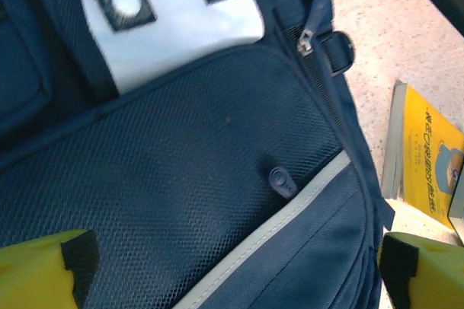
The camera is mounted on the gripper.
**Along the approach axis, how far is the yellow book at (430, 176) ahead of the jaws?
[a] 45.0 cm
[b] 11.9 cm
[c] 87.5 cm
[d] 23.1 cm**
d

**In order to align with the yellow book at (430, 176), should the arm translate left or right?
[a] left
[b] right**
b

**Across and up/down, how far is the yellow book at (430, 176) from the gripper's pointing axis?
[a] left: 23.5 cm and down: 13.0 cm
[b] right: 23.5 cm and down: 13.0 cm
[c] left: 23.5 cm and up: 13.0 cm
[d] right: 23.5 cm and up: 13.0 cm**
b

